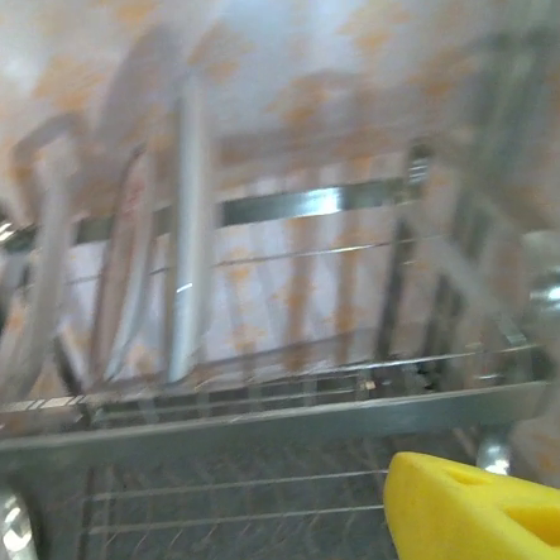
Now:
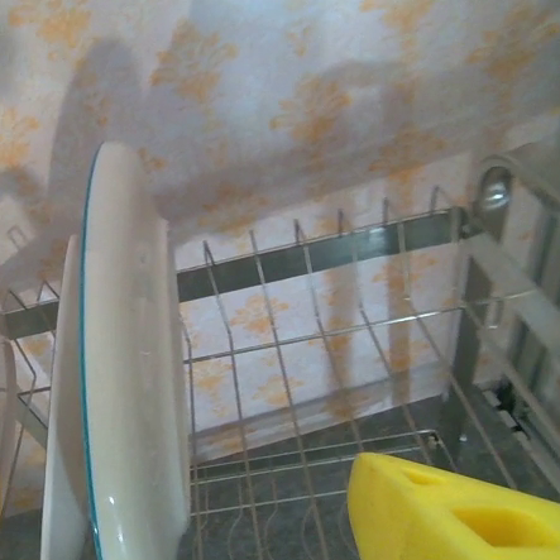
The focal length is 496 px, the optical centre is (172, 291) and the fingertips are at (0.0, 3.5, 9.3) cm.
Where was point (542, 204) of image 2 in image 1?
[458, 175]
